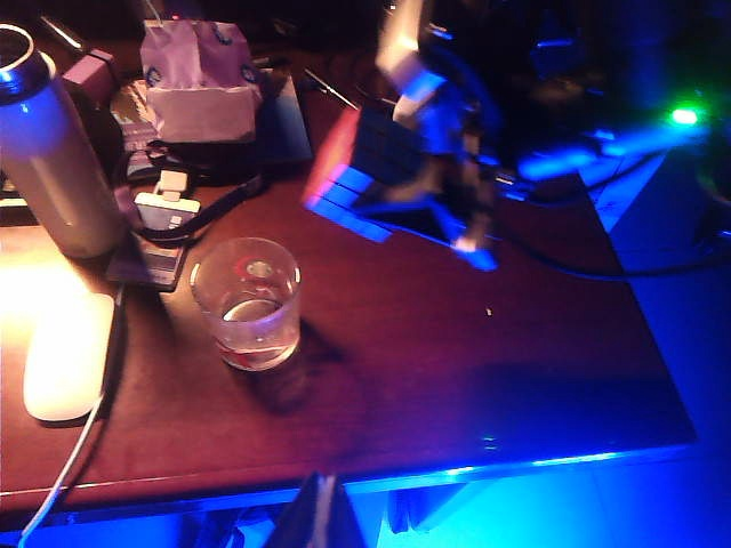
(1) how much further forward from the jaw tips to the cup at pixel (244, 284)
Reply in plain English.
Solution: Something like 32.3 centimetres.
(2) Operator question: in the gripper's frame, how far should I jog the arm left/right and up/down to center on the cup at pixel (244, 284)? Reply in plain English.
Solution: The gripper should go 10.7 centimetres left and 14.5 centimetres down.
